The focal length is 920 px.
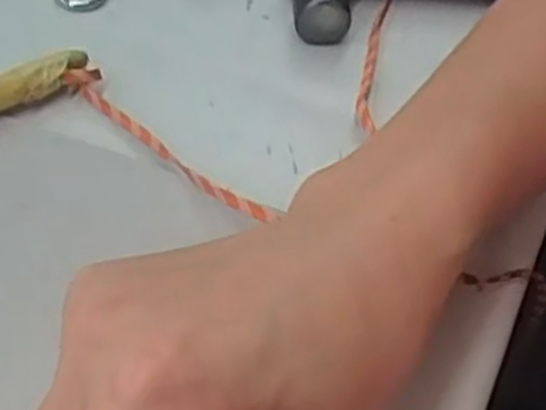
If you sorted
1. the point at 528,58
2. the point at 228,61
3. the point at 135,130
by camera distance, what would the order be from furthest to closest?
the point at 228,61 > the point at 135,130 > the point at 528,58

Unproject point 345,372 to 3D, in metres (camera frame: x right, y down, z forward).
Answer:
(0.017, 0.038, 0.208)

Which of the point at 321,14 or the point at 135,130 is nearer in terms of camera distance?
the point at 135,130

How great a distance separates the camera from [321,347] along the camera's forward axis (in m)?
0.208

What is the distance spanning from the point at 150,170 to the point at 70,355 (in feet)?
0.472

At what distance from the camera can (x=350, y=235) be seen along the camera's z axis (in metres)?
0.237

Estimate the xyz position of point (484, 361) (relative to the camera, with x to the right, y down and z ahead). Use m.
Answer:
(0.071, 0.053, 0.311)

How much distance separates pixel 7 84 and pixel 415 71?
0.565 ft

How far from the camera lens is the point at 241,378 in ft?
0.638

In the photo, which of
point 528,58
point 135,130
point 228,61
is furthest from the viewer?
point 228,61

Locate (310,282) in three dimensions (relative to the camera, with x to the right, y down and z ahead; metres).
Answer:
(0.009, 0.019, 0.223)

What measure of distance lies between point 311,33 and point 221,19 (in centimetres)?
4.1

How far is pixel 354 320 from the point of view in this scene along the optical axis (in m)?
0.215

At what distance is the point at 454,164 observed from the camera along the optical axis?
0.857ft

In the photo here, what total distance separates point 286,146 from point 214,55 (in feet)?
0.196

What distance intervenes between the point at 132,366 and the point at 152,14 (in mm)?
254

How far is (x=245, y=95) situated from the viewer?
38.1 centimetres

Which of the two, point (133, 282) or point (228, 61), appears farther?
point (228, 61)

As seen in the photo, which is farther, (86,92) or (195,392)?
(86,92)

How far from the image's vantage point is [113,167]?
34.2 centimetres

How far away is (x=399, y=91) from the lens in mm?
398

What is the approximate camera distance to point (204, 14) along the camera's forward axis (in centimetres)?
41.5
